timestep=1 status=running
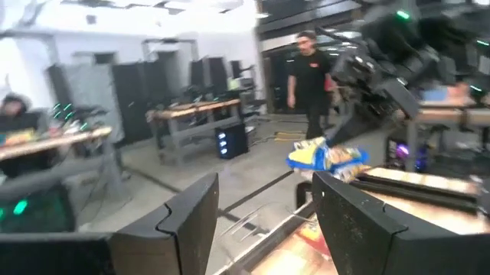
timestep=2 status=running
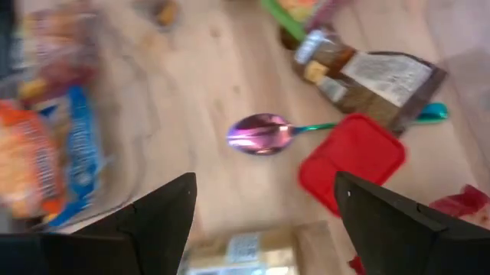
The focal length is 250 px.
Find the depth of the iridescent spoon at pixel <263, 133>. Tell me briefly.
About 0.25 metres from the camera.
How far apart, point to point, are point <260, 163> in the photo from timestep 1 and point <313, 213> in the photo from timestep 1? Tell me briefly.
Best guess: 2.86 metres.
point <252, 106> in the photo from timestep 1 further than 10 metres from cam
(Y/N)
N
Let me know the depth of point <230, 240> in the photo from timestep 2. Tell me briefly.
It's roughly 0.23 metres from the lens.
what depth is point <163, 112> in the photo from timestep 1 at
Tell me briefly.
I'd say 3.49 metres.
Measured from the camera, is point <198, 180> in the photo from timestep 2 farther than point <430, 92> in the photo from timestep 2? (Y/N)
Y
